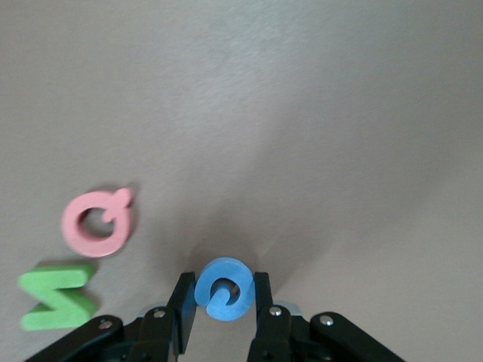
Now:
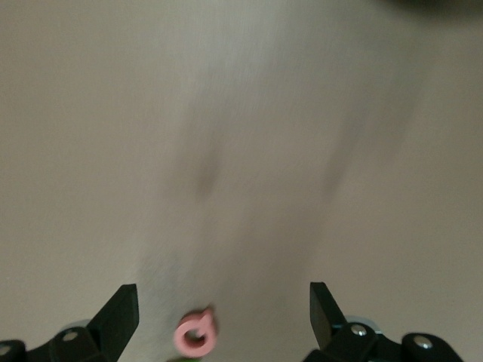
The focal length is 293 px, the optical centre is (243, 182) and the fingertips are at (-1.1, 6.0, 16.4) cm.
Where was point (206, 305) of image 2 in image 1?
[128, 181]
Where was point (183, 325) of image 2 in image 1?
[84, 198]
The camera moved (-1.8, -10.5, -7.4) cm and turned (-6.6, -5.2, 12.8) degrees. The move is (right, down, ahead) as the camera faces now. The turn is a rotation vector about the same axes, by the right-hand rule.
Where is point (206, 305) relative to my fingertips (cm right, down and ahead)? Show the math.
Same point in image 1: (128, 181)
Lens distortion: small
Without the rotation = (128, 181) rotated by (6.6, 5.2, -12.8) degrees = (156, 170)
Shift in y = 170 - 305 = -135 px
Pixels from centre = 170 - 182 = -12 px
Depth = (focal length * move down - pixels from centre * move ahead) / shift = (293 * (-10.5) - (-12) * (-7.4)) / (-135) = (-3076.5 - 88.8) / (-135) = -3165.3 / (-135) = 23.4 cm
Right of the camera = (x - centre x) * depth / focal length = (206 - 243) * 23.4 / 293 = -3.0 cm
Down from the camera = (y - centre y) * depth / focal length = (305 - 182) * 23.4 / 293 = 9.8 cm
From the fingertips = (right, down, depth) - fingertips = (-3.0, 9.8, 23.4) - (-1.1, 6.0, 16.4) = (-1.9, 3.8, 7.0) cm
Between the fingers? no
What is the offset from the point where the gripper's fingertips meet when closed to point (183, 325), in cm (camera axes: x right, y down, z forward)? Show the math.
Same point in image 1: (84, 198)
Lens distortion: small
Without the rotation = (84, 198) rotated by (6.6, 5.2, -12.8) degrees = (121, 195)
Shift in y = 195 - 325 = -130 px
Pixels from centre = 195 - 182 = 13 px
Depth = (focal length * move down - pixels from centre * move ahead) / shift = (293 * (-10.5) - 13 * (-7.4)) / (-130) = (-3076.5 - (-96.2)) / (-130) = -2980.3 / (-130) = 22.9 cm
Right of the camera = (x - centre x) * depth / focal length = (183 - 243) * 22.9 / 293 = -4.7 cm
Down from the camera = (y - centre y) * depth / focal length = (325 - 182) * 22.9 / 293 = 11.2 cm
From the fingertips = (right, down, depth) - fingertips = (-4.7, 11.2, 22.9) - (-1.1, 6.0, 16.4) = (-3.6, 5.2, 6.5) cm
Between the fingers? no
